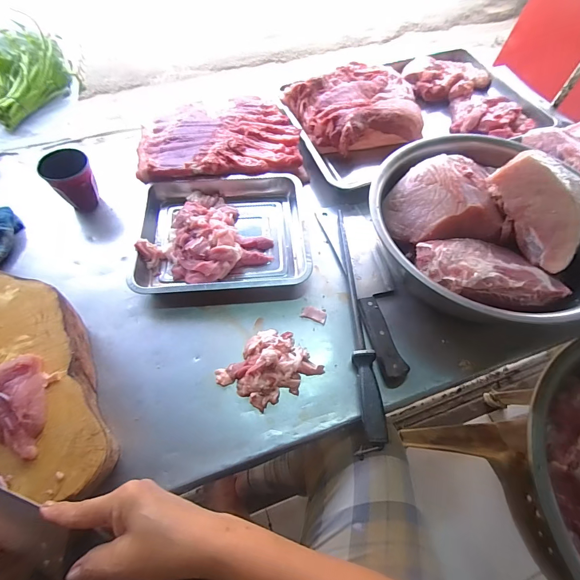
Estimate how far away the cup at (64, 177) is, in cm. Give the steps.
Endpoints: (43, 155), (97, 208)
Actual size ≈ 14.1 cm
Size in the image = √((97 − 43)² + (208 − 155)²) = 76 px
Focal length ≈ 320 px
Distance = focal length × actual size / size in the image = 320 × 14.1 / 76 = 59.4 cm
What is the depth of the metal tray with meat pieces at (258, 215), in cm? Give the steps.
Endpoints: (126, 278), (312, 266)
Actual size ≈ 34.2 cm
Size in the image = √((312 − 126)² + (278 − 266)²) = 186 px
Distance = focal length × actual size / size in the image = 320 × 34.2 / 186 = 58.8 cm
